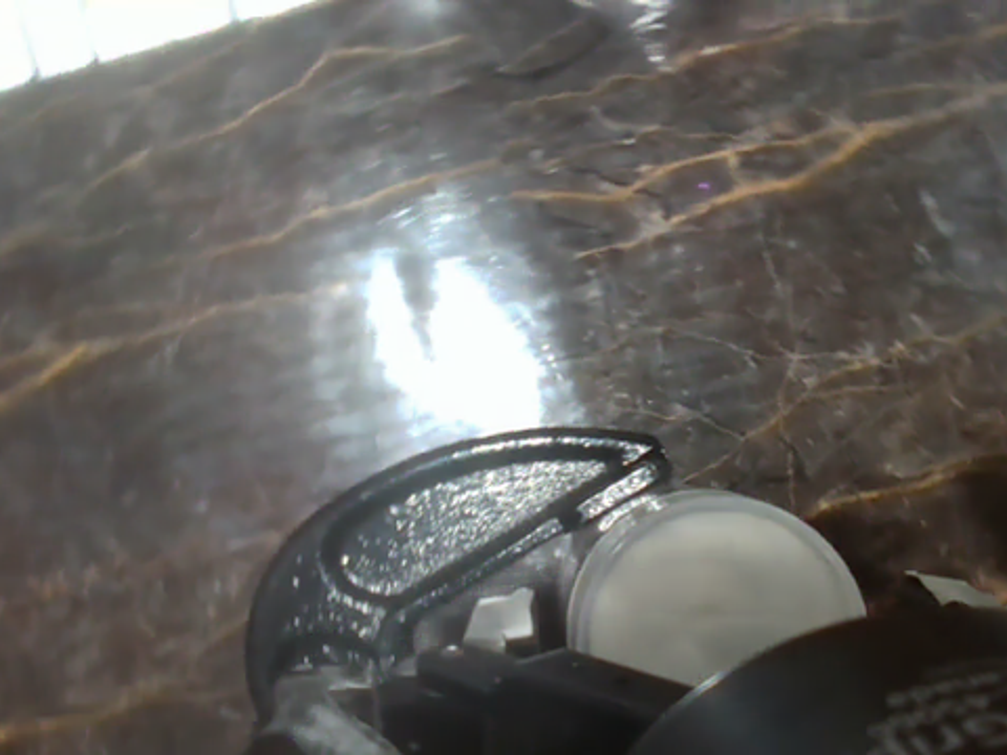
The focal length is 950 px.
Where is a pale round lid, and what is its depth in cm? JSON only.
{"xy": [714, 579], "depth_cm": 21.8}
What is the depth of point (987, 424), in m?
0.30
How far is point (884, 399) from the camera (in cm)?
29.7
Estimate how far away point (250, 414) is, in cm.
29.3
